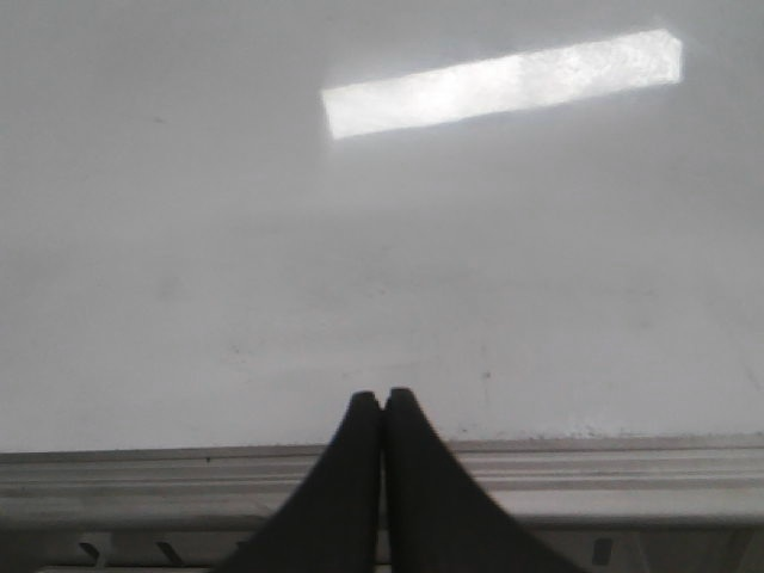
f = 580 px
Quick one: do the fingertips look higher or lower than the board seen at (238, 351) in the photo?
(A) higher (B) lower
(B) lower

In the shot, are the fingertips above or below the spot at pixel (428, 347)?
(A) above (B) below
(B) below

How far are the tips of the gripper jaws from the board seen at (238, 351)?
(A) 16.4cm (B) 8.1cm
(B) 8.1cm

